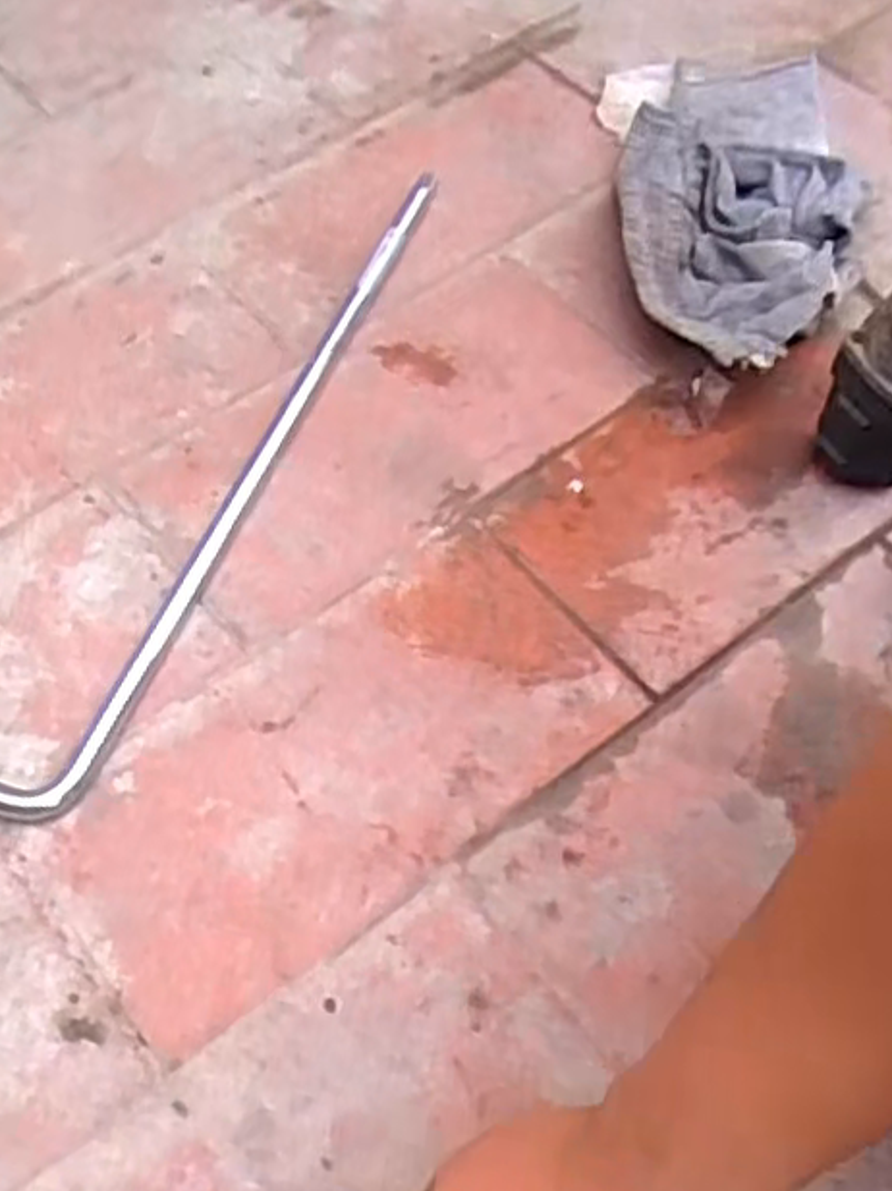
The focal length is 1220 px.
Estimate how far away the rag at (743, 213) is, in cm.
77.7
